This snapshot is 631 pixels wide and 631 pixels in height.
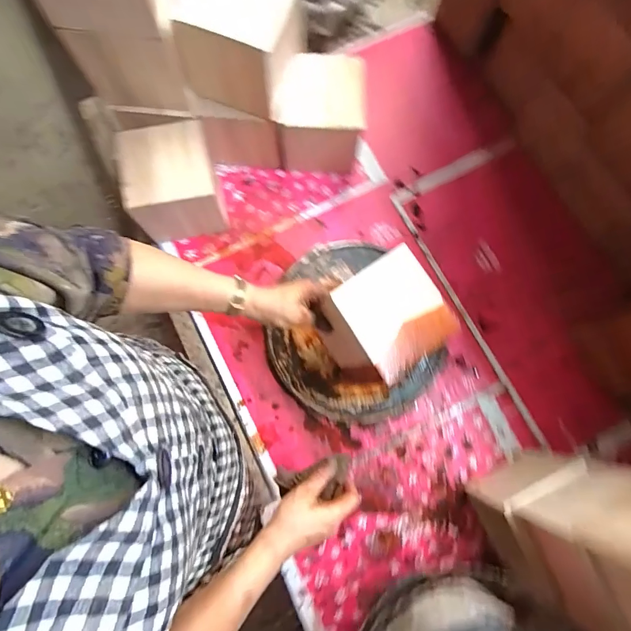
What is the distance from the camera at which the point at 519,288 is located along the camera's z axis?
656 mm

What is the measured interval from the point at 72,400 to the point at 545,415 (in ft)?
2.20

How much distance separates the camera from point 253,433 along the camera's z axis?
2.030 feet

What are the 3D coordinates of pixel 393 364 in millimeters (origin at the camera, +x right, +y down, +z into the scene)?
(93, 59, 462)

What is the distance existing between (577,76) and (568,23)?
2.89 inches

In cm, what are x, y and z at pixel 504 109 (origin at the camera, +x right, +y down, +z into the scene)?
(36.4, -39.7, 74.7)

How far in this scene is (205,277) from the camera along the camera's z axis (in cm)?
46.3

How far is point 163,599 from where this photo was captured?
0.760 feet

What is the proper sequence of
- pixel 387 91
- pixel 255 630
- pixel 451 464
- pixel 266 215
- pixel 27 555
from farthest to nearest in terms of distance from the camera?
pixel 255 630, pixel 387 91, pixel 266 215, pixel 451 464, pixel 27 555

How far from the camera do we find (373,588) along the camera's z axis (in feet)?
1.90

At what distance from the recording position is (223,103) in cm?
57.0

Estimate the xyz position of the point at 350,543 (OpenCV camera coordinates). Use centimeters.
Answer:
(5.4, 34.5, 58.6)

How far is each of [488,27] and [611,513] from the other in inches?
31.68

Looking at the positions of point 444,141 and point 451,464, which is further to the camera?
point 444,141

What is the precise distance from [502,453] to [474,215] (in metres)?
0.41

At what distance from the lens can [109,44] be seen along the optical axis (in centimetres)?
47.3

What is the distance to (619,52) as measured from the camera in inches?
19.92

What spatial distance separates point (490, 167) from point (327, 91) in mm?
316

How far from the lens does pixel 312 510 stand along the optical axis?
44.3cm

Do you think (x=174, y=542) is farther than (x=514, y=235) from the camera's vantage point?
No

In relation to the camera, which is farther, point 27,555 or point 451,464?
point 451,464

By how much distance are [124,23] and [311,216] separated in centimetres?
36.6

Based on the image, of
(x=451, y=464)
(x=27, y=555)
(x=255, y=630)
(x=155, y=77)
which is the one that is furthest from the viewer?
(x=255, y=630)
